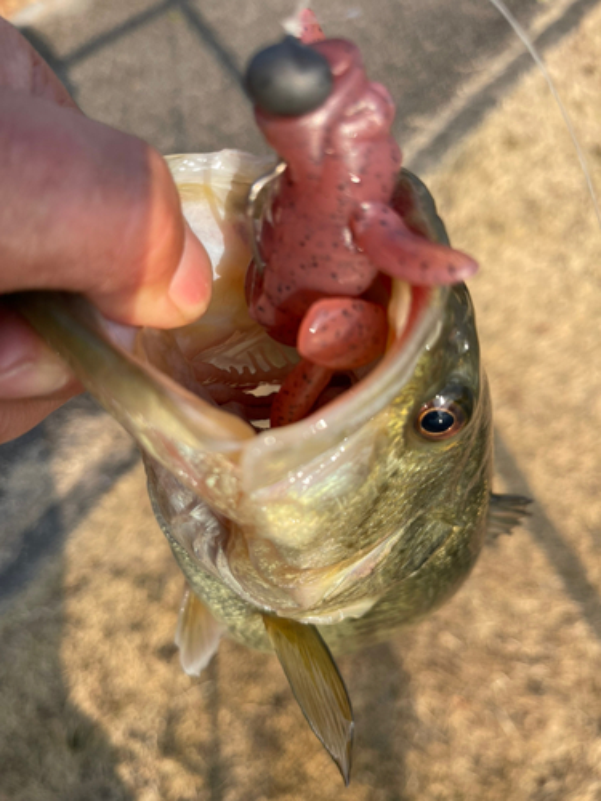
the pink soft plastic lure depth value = 7.6 inches
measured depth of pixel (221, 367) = 10.1 inches
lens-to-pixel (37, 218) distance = 7.3 inches
